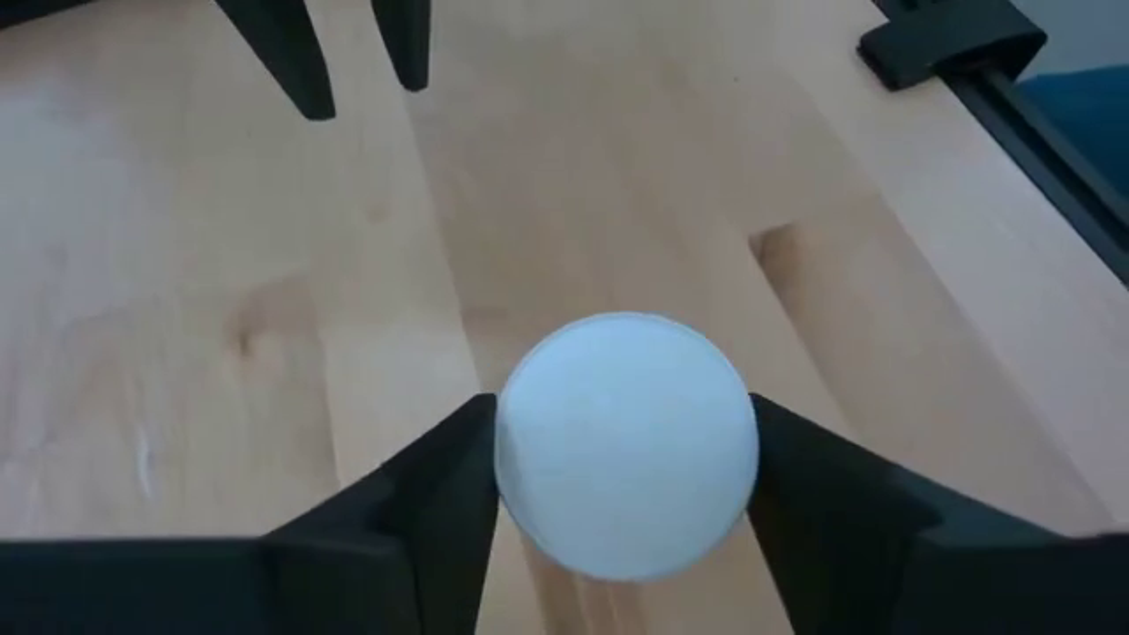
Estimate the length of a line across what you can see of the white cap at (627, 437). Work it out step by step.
True size ≈ 4.2 cm
Edge pixels: (627, 313), (627, 579)
Size in the image = 579 − 313 = 266 px
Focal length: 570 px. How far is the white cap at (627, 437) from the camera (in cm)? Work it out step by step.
Distance = focal length × true size ÷ size in the image = 570 × 4.2 ÷ 266 = 9.0 cm
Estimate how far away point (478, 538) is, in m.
0.09
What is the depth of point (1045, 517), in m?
0.13
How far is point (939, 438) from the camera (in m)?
0.14
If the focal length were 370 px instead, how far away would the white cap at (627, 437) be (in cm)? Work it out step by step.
Distance = focal length × true size ÷ size in the image = 370 × 4.2 ÷ 266 = 5.8 cm
